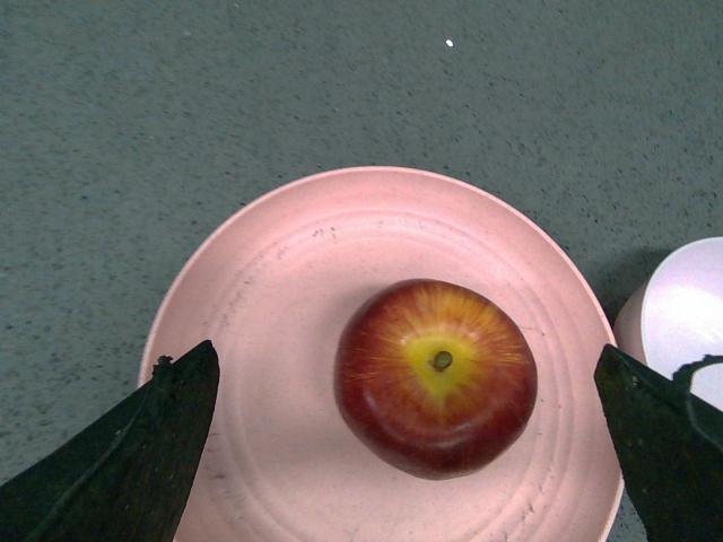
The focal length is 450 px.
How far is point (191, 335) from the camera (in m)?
0.218
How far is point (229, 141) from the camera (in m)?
0.283
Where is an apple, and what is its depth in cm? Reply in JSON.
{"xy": [435, 369], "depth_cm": 16.4}
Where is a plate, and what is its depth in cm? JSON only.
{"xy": [272, 287], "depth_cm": 24.0}
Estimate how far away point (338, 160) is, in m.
0.283
